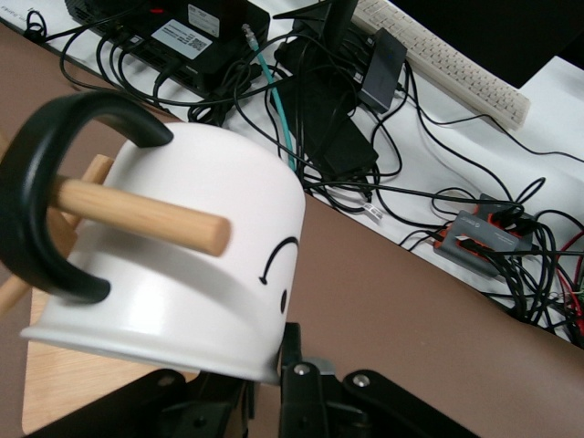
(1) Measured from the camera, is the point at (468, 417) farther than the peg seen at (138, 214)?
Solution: yes
